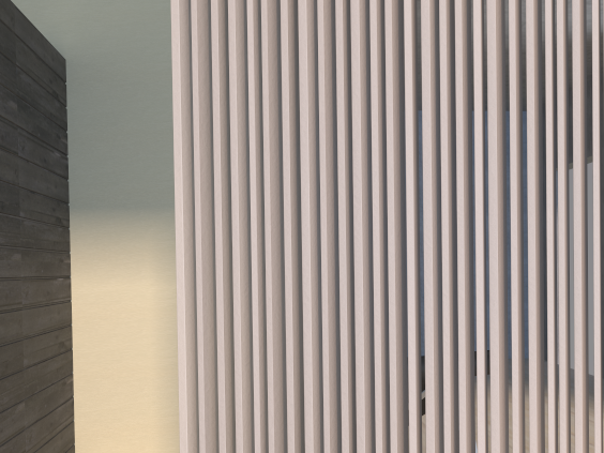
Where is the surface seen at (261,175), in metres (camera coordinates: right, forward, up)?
(-0.07, 1.63, 0.09)

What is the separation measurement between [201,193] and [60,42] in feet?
12.5

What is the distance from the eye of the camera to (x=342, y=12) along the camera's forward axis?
5.32ft

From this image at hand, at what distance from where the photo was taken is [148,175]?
5125 mm

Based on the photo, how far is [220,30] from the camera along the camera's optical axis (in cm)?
162

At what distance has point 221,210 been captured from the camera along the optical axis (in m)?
1.60

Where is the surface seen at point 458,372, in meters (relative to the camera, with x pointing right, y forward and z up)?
(0.27, 1.61, -0.25)

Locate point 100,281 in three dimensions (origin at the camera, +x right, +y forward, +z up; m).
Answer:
(-1.06, 5.09, -0.29)

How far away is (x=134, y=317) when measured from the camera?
5.09m

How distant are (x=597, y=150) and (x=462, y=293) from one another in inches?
13.5

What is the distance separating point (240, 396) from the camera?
159 cm

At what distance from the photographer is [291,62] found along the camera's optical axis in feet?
5.35

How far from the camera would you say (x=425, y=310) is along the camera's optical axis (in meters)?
1.61

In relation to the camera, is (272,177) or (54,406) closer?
(272,177)

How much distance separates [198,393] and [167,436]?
362cm

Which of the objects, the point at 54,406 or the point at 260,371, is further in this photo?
the point at 54,406

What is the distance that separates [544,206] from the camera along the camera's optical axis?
10.2 m

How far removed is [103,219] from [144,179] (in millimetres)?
298

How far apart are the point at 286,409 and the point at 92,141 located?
3.73 m

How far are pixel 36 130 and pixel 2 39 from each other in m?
0.61

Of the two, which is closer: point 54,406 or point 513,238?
point 513,238
